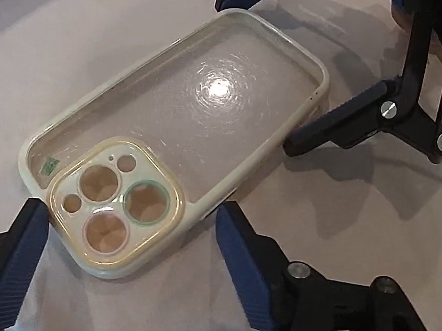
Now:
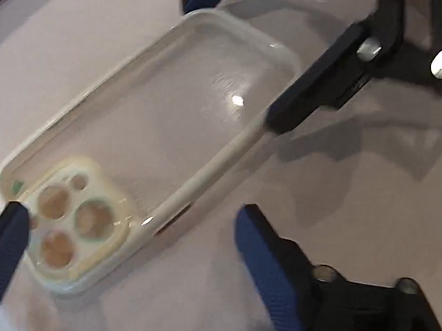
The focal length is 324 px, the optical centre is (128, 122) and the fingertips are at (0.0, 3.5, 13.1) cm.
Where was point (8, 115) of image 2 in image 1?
[36, 88]
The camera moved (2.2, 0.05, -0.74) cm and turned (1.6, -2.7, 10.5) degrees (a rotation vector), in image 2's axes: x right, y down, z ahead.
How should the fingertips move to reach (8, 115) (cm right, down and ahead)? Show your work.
Same point in image 1: (36, 88)
Lens distortion: small
Without the rotation = (36, 88) rotated by (-1.6, 2.7, -10.5) degrees = (49, 113)
Shift in x = 49 - 8 = 41 px
Pixels from centre = 49 - 128 = -79 px
Depth = (focal length * move right - pixels from centre * move ahead) / shift = (324 * 2.2 - (-79) * (-0.74)) / 41 = (712.8 - 58.46) / 41 = 654.34 / 41 = 16.0 cm
Right of the camera ~ -6.2 cm
Down from the camera ~ -0.4 cm
Offset = (right, down, depth) - fingertips = (-6.2, -0.4, 16.0) - (0.0, 3.5, 13.1) = (-6.2, -3.9, 2.9) cm
Is that point where the fingertips would close? no
